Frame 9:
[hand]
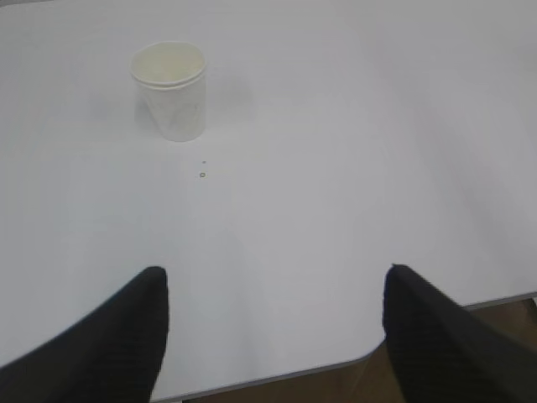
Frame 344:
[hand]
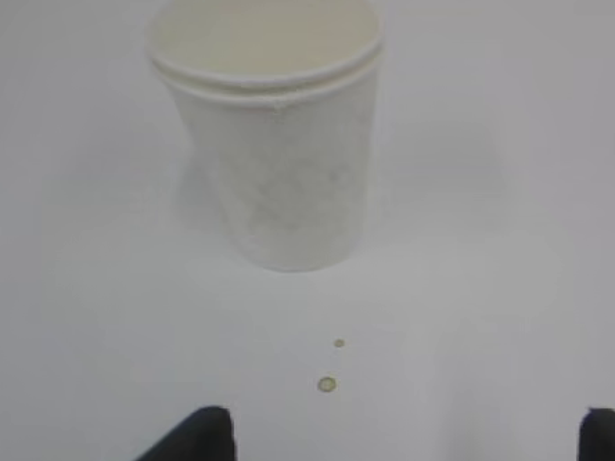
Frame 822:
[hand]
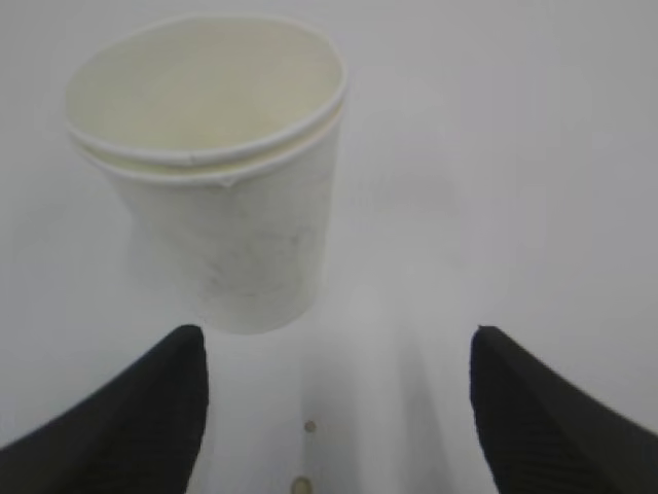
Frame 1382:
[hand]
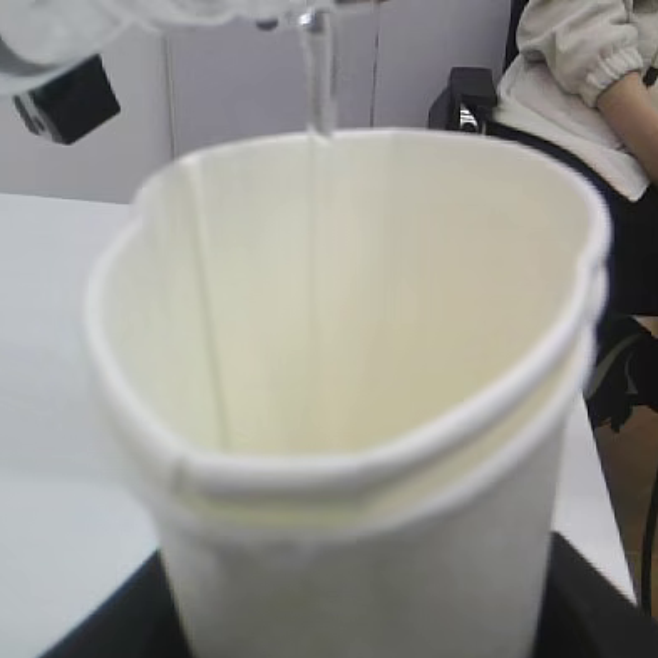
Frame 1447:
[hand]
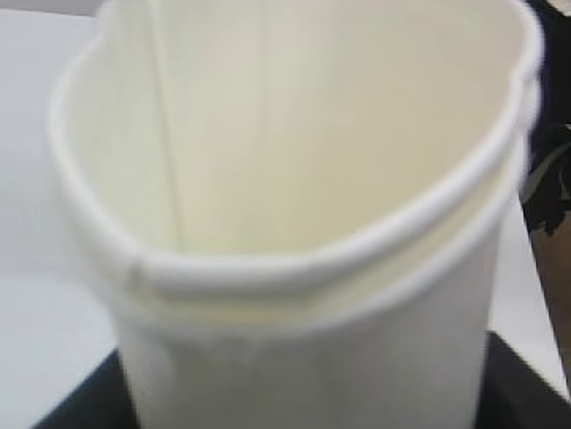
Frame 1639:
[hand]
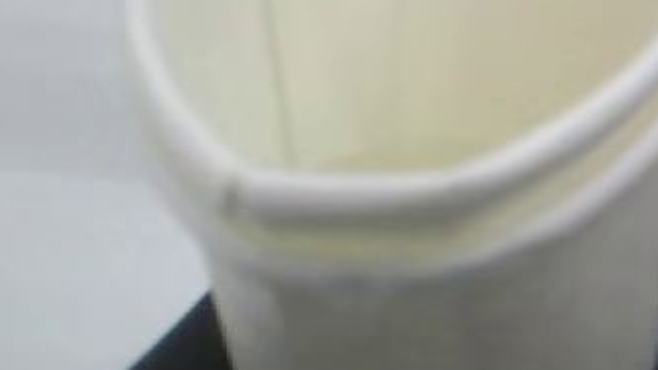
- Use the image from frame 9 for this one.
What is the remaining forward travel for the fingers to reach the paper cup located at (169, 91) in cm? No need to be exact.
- 31 centimetres
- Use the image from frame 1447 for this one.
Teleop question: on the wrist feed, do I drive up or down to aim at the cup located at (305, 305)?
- up
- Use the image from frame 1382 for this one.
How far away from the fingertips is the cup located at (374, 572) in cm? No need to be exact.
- 5 centimetres
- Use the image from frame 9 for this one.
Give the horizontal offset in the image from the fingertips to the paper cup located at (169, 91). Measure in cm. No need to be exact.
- left by 10 centimetres
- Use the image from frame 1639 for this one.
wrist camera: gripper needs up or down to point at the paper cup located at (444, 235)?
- up
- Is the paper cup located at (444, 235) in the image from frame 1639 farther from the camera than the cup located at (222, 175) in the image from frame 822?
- no
